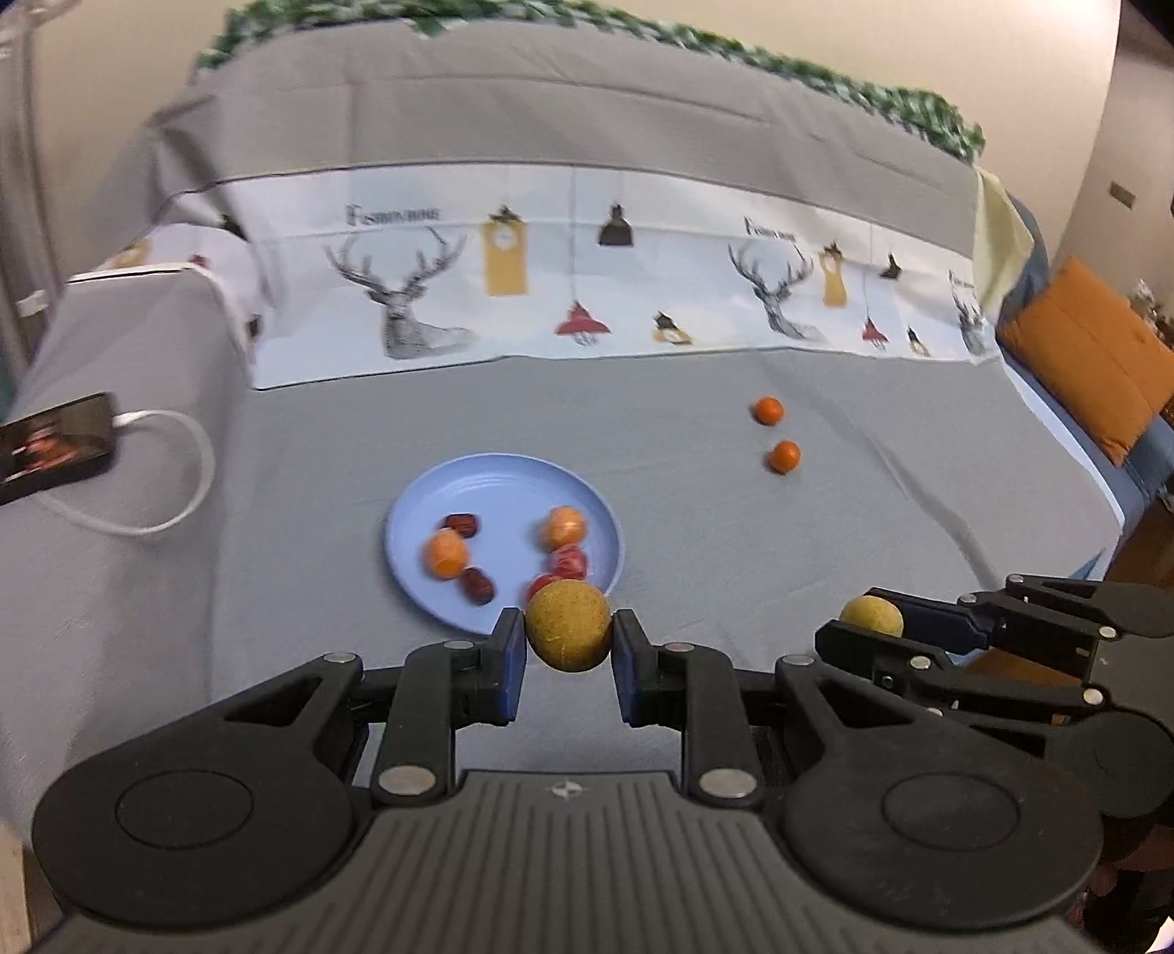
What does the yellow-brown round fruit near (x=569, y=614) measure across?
2.1 cm
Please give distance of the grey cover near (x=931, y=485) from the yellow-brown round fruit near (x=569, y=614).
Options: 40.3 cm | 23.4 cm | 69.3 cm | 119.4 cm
69.3 cm
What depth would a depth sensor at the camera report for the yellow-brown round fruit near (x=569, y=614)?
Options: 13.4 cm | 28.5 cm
13.4 cm
